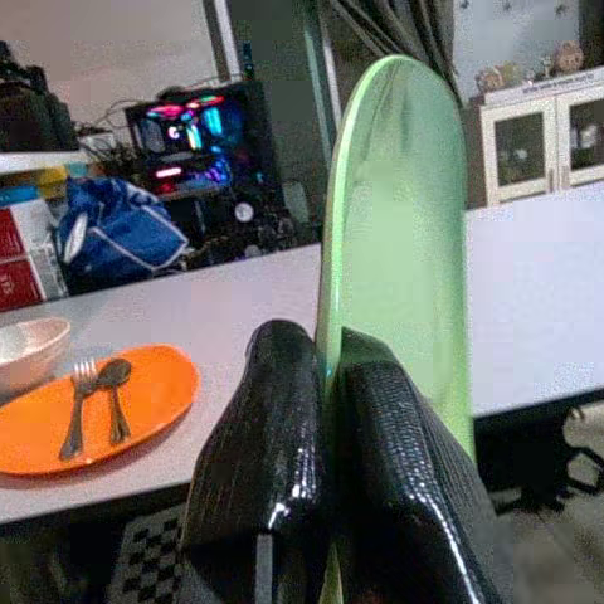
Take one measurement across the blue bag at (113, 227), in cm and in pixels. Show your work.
True size ≈ 25.1 cm
Edges: (55, 241), (169, 215)
Apparent size = √((169 − 55)² + (241 − 215)²) = 117 px
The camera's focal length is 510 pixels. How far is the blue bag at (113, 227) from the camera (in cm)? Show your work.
Depth = focal length × true size / apparent size = 510 × 25.1 / 117 = 109.4 cm
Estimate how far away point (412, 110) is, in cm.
15.8
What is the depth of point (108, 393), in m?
0.528
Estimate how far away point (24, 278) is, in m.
1.045
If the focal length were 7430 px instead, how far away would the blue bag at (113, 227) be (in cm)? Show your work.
Depth = focal length × true size / apparent size = 7430 × 25.1 / 117 = 1594.0 cm
